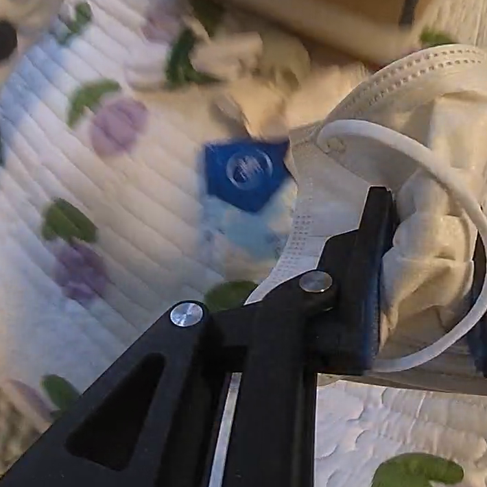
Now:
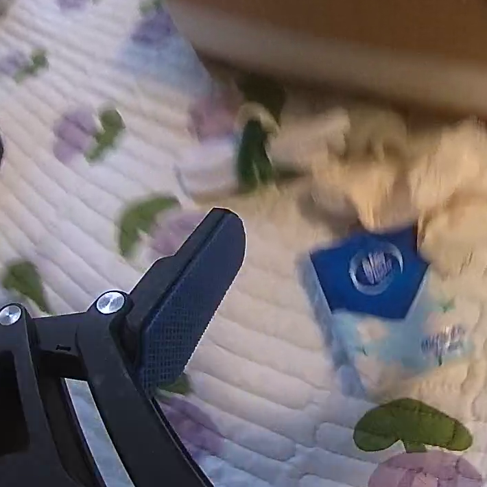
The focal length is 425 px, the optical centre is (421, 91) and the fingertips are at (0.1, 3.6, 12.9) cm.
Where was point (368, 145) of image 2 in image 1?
[272, 67]
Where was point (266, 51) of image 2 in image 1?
out of view
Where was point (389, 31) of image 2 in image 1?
out of view
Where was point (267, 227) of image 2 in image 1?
[179, 118]
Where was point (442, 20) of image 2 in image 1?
out of view
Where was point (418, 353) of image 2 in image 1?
[261, 244]
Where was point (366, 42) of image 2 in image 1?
out of view
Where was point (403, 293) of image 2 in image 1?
[263, 193]
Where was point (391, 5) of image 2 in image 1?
out of view
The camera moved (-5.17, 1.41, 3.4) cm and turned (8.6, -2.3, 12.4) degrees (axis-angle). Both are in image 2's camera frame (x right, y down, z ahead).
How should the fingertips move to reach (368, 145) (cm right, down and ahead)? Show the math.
Match in image 1: (272, 67)
Lens distortion: too large to triangulate
Estimated depth ≈ 22.2 cm
Right of the camera = (x - centre x) * depth / focal length = (368 - 421) * 22.2 / 425 = -2.8 cm
Down from the camera = (y - centre y) * depth / focal length = (145 - 91) * 22.2 / 425 = 2.8 cm
From the fingertips = (right, down, depth) - fingertips = (-2.8, 2.8, 22.2) - (0.1, 3.6, 12.9) = (-2.9, -0.8, 9.3) cm
Would the fingertips close on that exact spot? no
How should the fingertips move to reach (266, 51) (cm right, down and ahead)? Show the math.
Match in image 1: out of view, so can't triangulate
Estimated depth ≈ 22.6 cm
Right of the camera ≈ -8.7 cm
Down from the camera ≈ -2.3 cm
From the fingertips = (right, down, depth) - fingertips = (-8.7, -2.3, 22.6) - (0.1, 3.6, 12.9) = (-8.8, -5.9, 9.7) cm
Would the fingertips close on that exact spot? no
